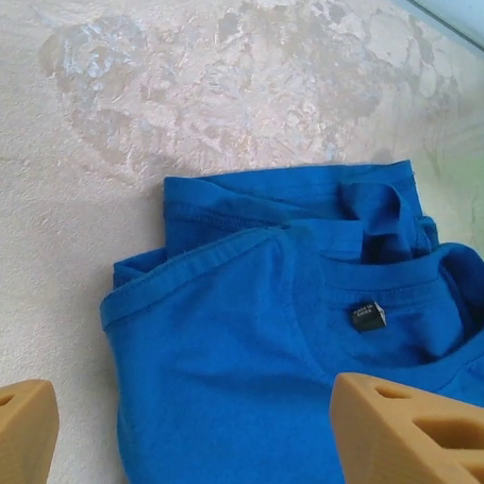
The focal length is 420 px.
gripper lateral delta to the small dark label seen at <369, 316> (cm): 9.7 to the right
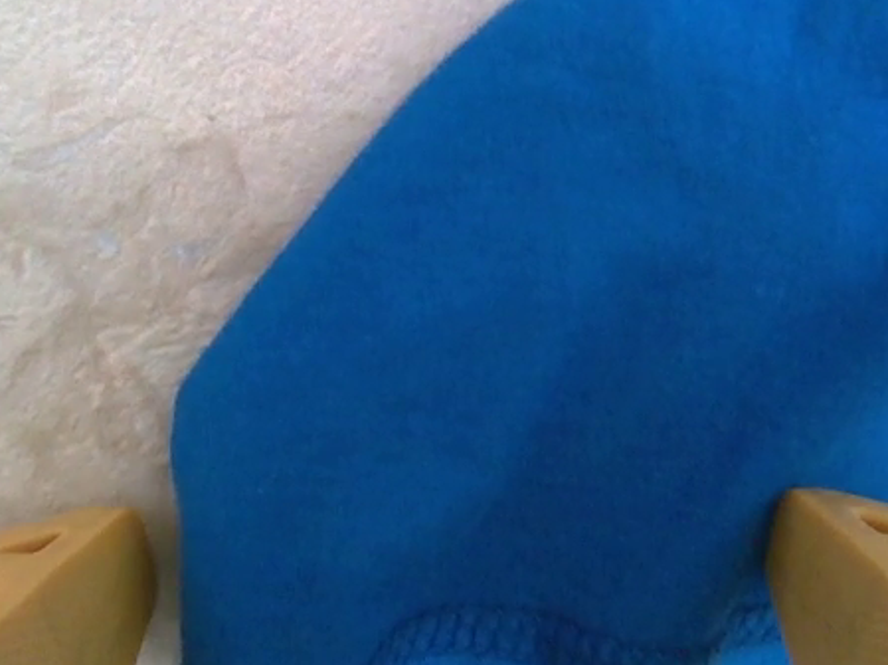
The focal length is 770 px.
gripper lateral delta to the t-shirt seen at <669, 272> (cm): 2.7 to the right
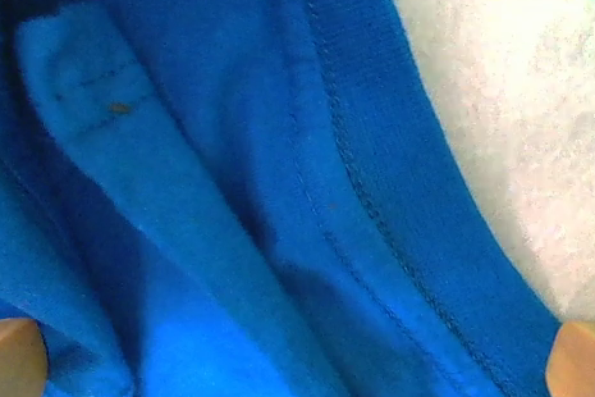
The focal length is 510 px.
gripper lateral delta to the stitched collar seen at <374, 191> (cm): 1.3 to the right
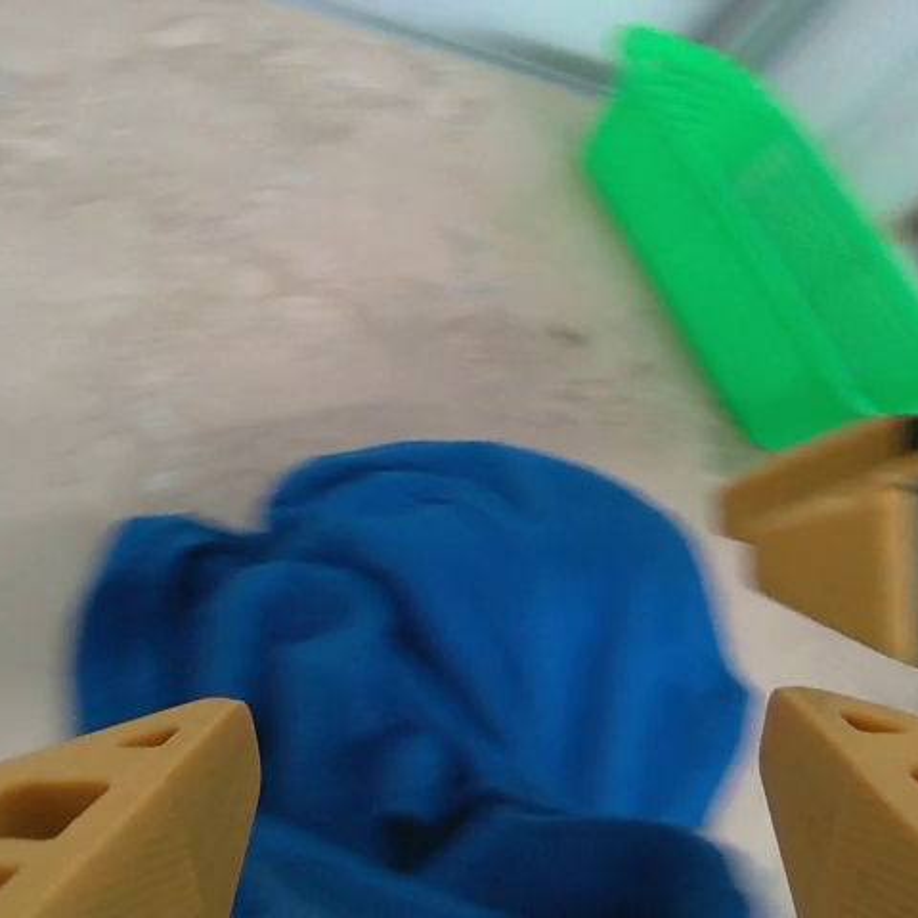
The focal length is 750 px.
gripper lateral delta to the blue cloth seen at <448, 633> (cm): 1.4 to the left
